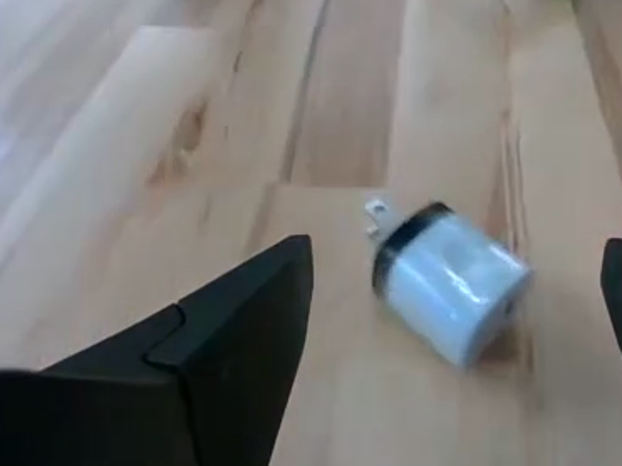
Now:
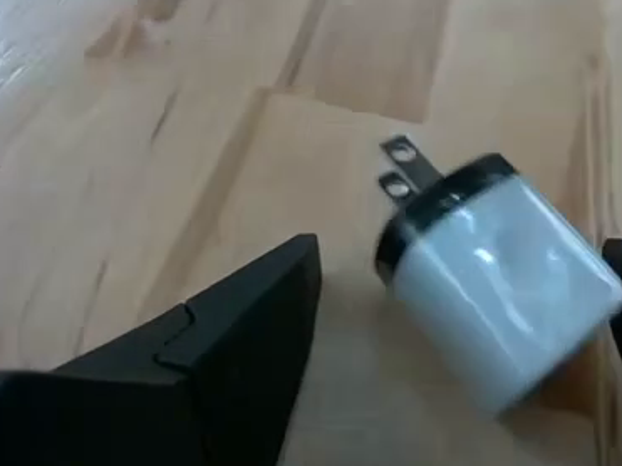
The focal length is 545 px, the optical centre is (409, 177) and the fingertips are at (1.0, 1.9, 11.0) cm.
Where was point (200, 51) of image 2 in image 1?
[221, 165]
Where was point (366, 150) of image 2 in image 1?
[349, 213]
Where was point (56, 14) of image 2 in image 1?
[120, 158]
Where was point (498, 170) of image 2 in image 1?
[439, 211]
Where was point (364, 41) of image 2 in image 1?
[336, 134]
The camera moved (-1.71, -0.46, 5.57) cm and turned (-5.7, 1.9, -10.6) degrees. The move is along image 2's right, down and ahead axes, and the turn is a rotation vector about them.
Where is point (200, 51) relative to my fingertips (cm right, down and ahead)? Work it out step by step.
In image 1: (221, 165)
Lens distortion: small
Corrected for the turn = (221, 165) rotated by (5.7, -1.9, 10.6) degrees = (209, 73)
Disparity in y = 73 - 51 = 22 px
Pixels from centre = 73 - 177 = -104 px
Depth = (focal length * move down - pixels from centre * move ahead) / disparity = (545 * (-0.46) - (-104) * 5.57) / 22 = (-250.7 - (-579.28)) / 22 = 328.58 / 22 = 14.9 cm
Right of the camera = (x - centre x) * depth / focal length = (200 - 409) * 14.9 / 545 = -5.7 cm
Down from the camera = (y - centre y) * depth / focal length = (51 - 177) * 14.9 / 545 = -3.4 cm
From the fingertips = (right, down, depth) - fingertips = (-5.7, -3.4, 14.9) - (1.0, 1.9, 11.0) = (-6.7, -5.3, 3.9) cm
Between the fingers? no
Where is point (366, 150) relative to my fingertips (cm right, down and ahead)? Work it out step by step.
In image 1: (349, 213)
Lens distortion: small
Corrected for the turn = (349, 213) rotated by (5.7, -1.9, 10.6) degrees = (330, 146)
Disparity in x = 330 - 366 = -36 px
Pixels from centre = 330 - 409 = -79 px
Depth = (focal length * move right - pixels from centre * move ahead) / disparity = (545 * (-1.71) - (-79) * 5.57) / (-36) = (-931.95 - (-440.03)) / (-36) = -491.92 / (-36) = 13.7 cm
Right of the camera = (x - centre x) * depth / focal length = (366 - 409) * 13.7 / 545 = -1.1 cm
Down from the camera = (y - centre y) * depth / focal length = (150 - 177) * 13.7 / 545 = -0.7 cm
From the fingertips = (right, down, depth) - fingertips = (-1.1, -0.7, 13.7) - (1.0, 1.9, 11.0) = (-2.1, -2.6, 2.7) cm
Between the fingers? no
